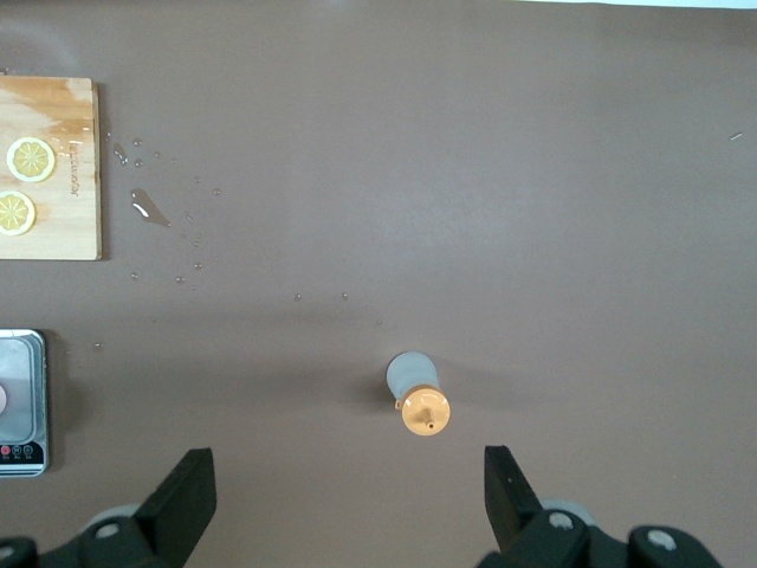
* **side shift to align with the small translucent whitish squeeze bottle:** 2.1 inches to the right
